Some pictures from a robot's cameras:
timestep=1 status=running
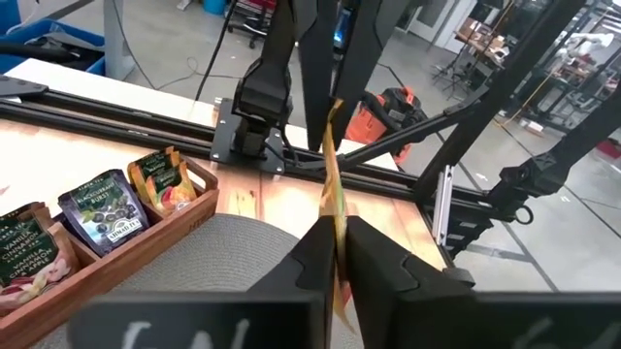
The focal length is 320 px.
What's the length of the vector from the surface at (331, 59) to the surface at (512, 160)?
4.2 metres
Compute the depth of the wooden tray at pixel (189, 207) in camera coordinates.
0.4 metres
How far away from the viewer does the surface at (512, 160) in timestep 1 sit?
3.6 metres
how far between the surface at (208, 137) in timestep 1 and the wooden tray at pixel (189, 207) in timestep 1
0.2 metres
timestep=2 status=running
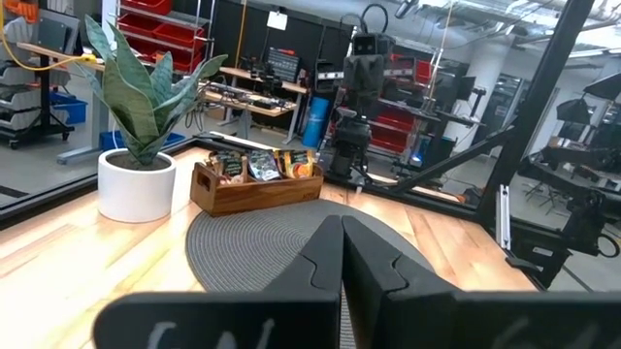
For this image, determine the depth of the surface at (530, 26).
4.2 metres
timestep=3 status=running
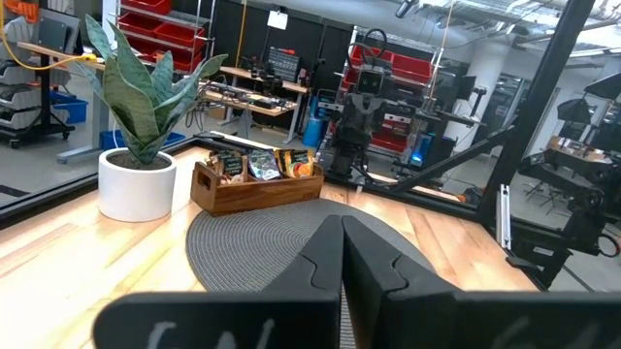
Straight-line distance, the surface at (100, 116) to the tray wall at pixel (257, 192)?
2.7 metres
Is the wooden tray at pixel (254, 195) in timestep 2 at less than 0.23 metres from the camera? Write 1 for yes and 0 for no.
0
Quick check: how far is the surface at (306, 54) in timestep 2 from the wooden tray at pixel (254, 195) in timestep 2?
4.5 metres
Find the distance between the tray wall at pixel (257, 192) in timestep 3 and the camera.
0.5 metres
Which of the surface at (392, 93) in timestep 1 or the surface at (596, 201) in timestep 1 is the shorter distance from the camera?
the surface at (392, 93) in timestep 1
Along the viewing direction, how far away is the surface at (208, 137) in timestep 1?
0.6 metres
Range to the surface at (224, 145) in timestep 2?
0.8 metres
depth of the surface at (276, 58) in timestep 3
4.7 metres
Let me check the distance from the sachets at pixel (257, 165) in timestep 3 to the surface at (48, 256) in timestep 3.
0.3 metres
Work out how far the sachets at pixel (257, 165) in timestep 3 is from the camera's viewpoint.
0.6 metres
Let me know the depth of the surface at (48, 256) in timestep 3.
0.3 metres
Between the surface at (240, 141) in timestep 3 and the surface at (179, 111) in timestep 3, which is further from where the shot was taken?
the surface at (240, 141) in timestep 3
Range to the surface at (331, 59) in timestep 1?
0.1 metres
